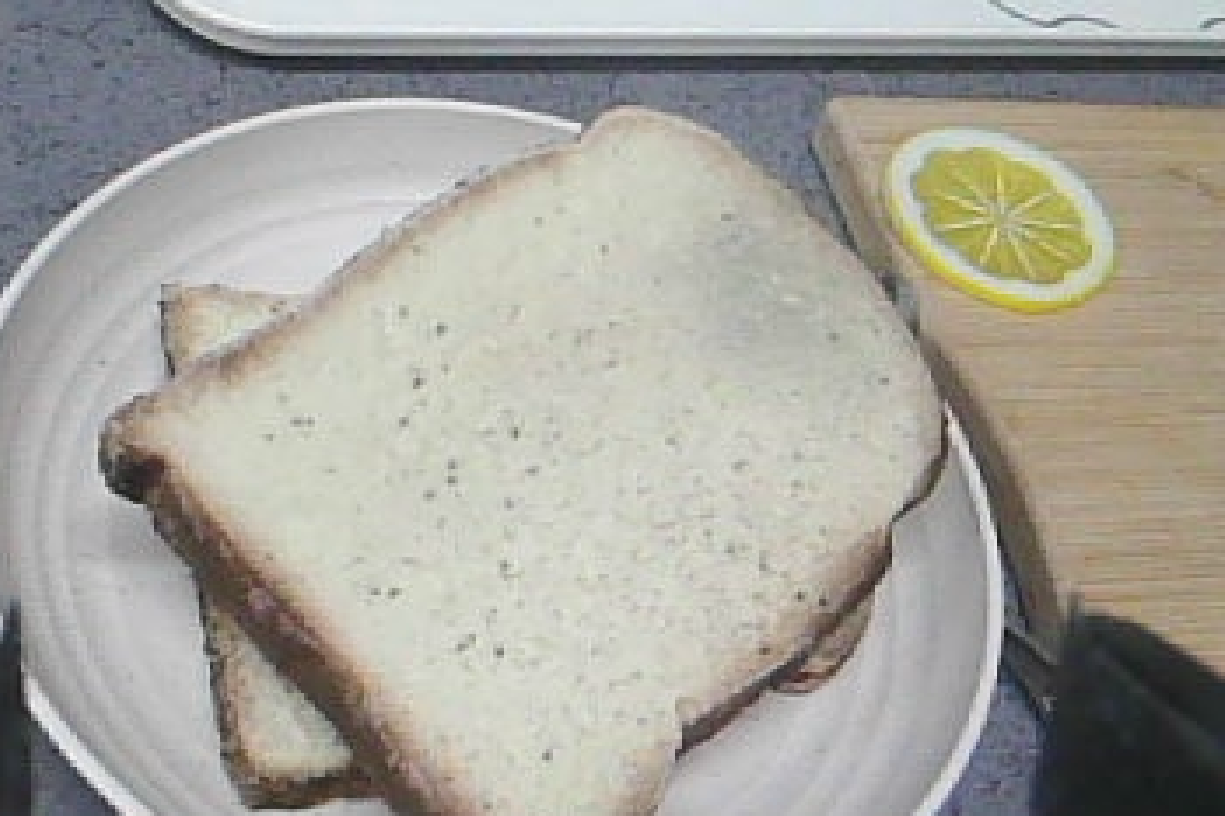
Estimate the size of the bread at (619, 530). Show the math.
Physical size ≈ 10.3 cm
Endpoints: (374, 245), (758, 691)
Size in pixels = √((758 − 374)² + (691 − 245)²) = 589 px
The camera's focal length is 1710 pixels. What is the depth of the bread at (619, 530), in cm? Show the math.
Distance = focal length × physical size / size in pixels = 1710 × 10.3 / 589 = 29.9 cm
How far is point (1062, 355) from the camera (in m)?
0.41
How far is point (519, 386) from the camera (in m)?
0.30
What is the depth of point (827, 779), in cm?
31.9
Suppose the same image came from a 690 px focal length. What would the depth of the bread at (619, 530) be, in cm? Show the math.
Distance = focal length × physical size / size in pixels = 690 × 10.3 / 589 = 12.1 cm
